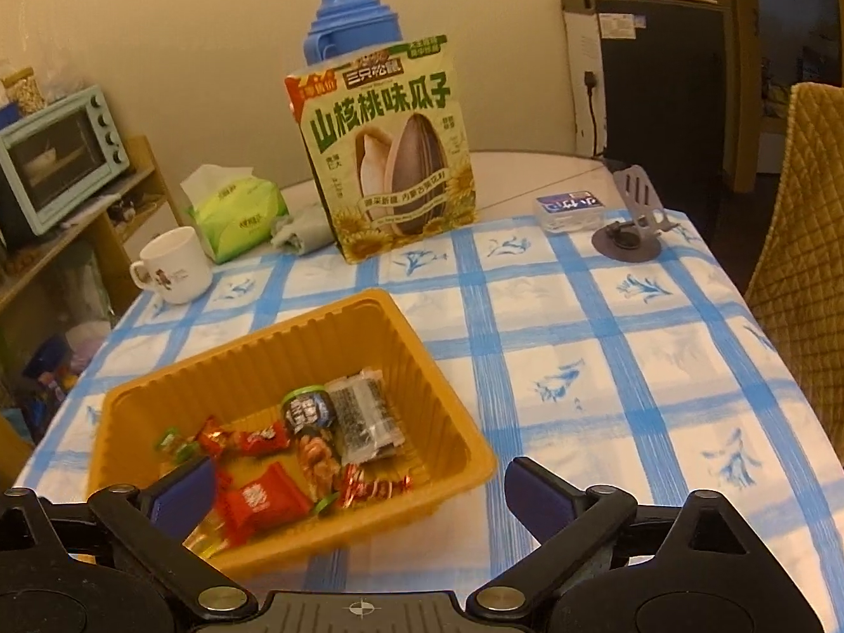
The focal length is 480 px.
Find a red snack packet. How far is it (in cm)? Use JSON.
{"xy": [254, 443], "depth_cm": 36.7}
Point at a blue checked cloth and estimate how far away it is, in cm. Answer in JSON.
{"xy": [642, 380], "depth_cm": 34.2}
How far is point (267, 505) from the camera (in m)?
0.312
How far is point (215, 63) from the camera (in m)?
1.084
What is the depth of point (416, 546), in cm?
29.0
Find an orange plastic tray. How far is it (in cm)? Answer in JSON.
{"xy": [240, 383], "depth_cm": 40.7}
